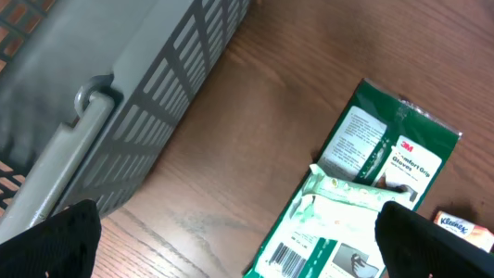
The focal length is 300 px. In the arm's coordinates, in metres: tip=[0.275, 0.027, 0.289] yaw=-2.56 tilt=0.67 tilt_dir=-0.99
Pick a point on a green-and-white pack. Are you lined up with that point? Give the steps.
Green-and-white pack: at (390, 145)
Where the gripper would land if lowered vertically: (233, 188)
Error right in the image ~ 0.197 m
Error up in the image ~ 0.055 m
Image right, in the arm's axes = (cos(yaw), sin(yaw)) = (cos(-2.56), sin(-2.56)) = (-0.836, -0.549)
Image up, in the arm's axes = (-sin(yaw), cos(yaw)) = (0.549, -0.836)
Move = error right * image right + error up * image up = 0.197 * (-0.836, -0.549) + 0.055 * (0.549, -0.836) = (-0.134, -0.154) m
New position = tip + move = (0.275, 0.027) + (-0.134, -0.154) = (0.141, -0.127) m
Length of the move = sqrt((-0.134)**2 + (-0.154)**2) = 0.204 m
Lined up (within 0.02 m)? 0.204 >= 0.02, so no
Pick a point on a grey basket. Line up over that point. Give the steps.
Grey basket: at (82, 47)
Where the gripper would land if lowered vertically: (233, 188)
Error right in the image ~ -0.206 m
Error up in the image ~ 0.183 m
Image right, in the arm's axes = (cos(yaw), sin(yaw)) = (cos(-2.56), sin(-2.56)) = (-0.836, -0.549)
Image up, in the arm's axes = (-sin(yaw), cos(yaw)) = (0.549, -0.836)
Move = error right * image right + error up * image up = -0.206 * (-0.836, -0.549) + 0.183 * (0.549, -0.836) = (0.273, -0.040) m
New position = tip + move = (0.275, 0.027) + (0.273, -0.040) = (0.548, -0.013) m
Length of the move = sqrt(0.273**2 + (-0.040)**2) = 0.276 m
Lined up already (within 0.02 m)? 0.276 >= 0.02, so no
